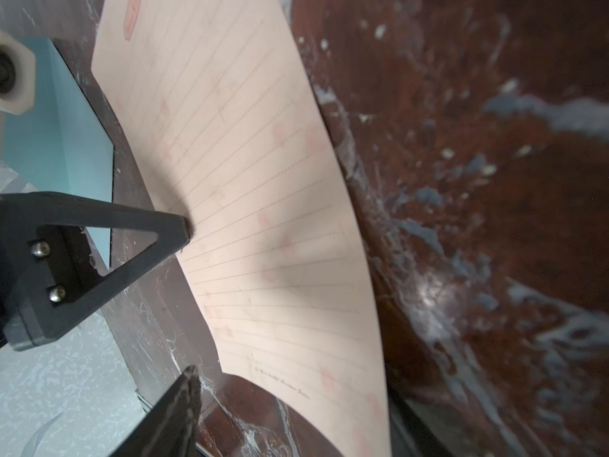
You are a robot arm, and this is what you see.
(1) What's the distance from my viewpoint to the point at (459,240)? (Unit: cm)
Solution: 6.6
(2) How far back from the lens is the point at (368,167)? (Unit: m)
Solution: 0.074
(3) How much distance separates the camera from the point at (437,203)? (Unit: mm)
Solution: 66
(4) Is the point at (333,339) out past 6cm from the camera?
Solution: Yep.
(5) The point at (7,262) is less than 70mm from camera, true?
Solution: Nope.
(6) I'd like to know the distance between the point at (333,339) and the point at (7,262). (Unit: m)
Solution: 0.142
